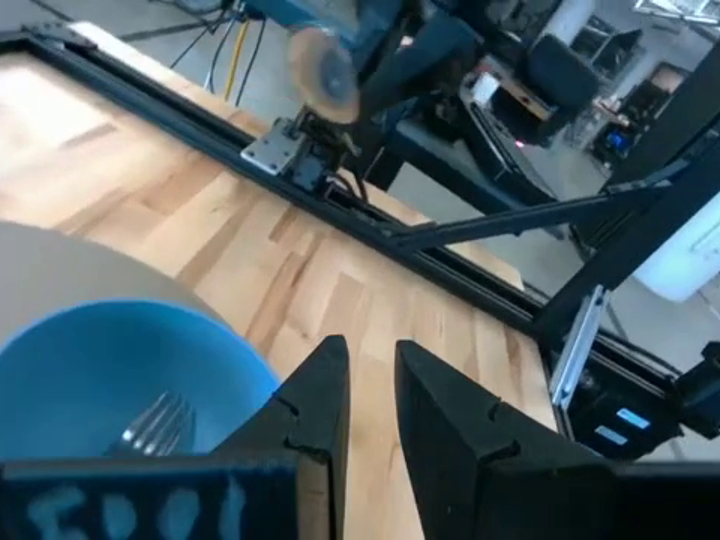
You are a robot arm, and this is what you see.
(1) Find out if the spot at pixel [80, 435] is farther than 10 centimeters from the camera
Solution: Yes
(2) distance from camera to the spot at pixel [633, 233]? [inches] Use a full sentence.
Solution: Relative to the camera, the spot at pixel [633, 233] sits at a depth of 21.9 inches.
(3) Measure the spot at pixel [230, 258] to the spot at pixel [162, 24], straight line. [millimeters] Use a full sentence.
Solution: The straight-line distance between the spot at pixel [230, 258] and the spot at pixel [162, 24] is 3653 millimeters.
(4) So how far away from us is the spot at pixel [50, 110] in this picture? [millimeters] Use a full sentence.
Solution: The spot at pixel [50, 110] appears at a camera distance of 492 millimeters.
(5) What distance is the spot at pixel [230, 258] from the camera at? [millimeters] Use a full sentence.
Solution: The camera is separated from the spot at pixel [230, 258] by 459 millimeters.
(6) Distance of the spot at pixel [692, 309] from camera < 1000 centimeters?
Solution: Yes
